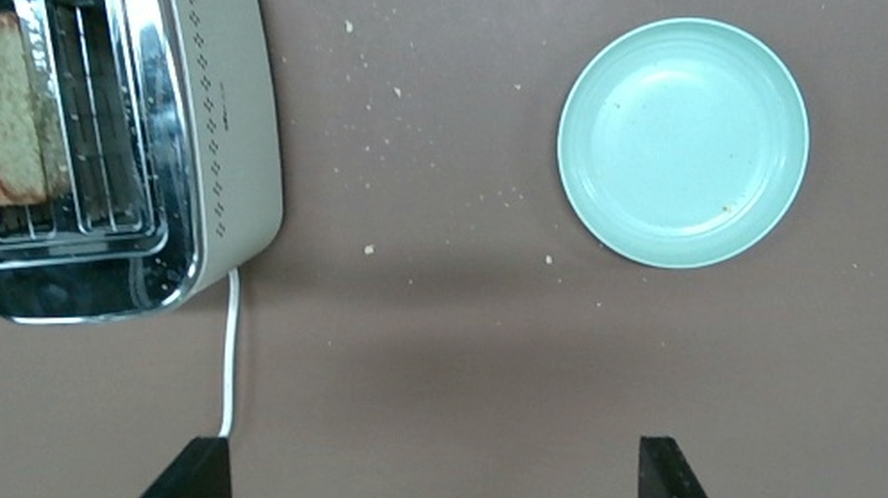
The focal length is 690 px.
Question: Before I do anything, I need to know how wide the blue plate at x=683, y=129 is. Give it in centimetres. A rough figure will do.
Answer: 20 centimeters.

Question: Nearer to camera: the toaster at x=147, y=56, or the blue plate at x=683, y=129?
Answer: The toaster.

